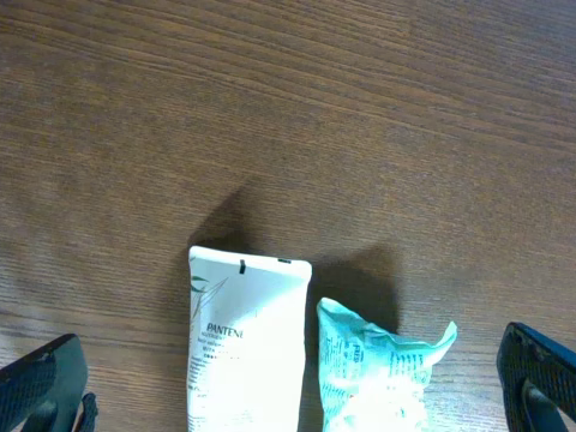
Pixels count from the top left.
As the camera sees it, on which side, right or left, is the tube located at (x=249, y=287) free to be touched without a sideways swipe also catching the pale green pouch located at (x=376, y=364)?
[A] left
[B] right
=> A
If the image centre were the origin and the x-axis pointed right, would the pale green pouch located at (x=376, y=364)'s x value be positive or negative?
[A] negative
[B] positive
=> B
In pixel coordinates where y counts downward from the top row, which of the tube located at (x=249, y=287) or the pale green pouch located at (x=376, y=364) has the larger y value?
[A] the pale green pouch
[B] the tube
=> A
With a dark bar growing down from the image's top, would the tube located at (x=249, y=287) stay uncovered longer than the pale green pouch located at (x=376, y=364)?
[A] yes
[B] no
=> B
